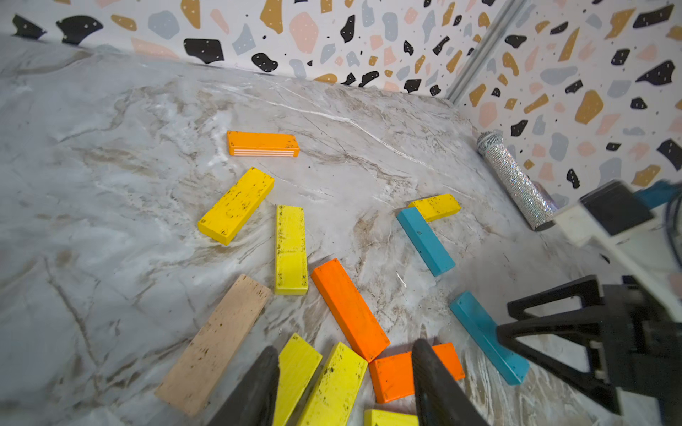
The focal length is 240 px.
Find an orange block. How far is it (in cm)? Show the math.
Location: (356, 320)
Edges: (336, 319), (364, 301)
Apparent span = sqrt((364 - 336)**2 + (319 - 301)**2) = 33 px
Actual span ~ 3.1 cm
Distance from the camera = focal length * actual span / apparent span = 240 * 3.1 / 33 = 22.5 cm
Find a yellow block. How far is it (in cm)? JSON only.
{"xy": [228, 215], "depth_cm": 22.9}
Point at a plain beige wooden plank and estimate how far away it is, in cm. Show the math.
Location: (190, 380)
Edges: (198, 333), (232, 356)
Apparent span = sqrt((232 - 198)**2 + (356 - 333)**2) = 41 px
Actual span ~ 2.9 cm
Distance from the camera = focal length * actual span / apparent span = 240 * 2.9 / 41 = 17.0 cm
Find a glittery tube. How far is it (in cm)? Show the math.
Location: (531, 198)
Edges: (484, 132), (550, 226)
Apparent span = sqrt((550 - 484)**2 + (226 - 132)**2) = 115 px
Actual span ~ 21.6 cm
Distance from the camera = focal length * actual span / apparent span = 240 * 21.6 / 115 = 45.1 cm
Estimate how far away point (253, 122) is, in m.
0.335
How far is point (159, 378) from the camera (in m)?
0.161
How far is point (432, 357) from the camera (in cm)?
8.2
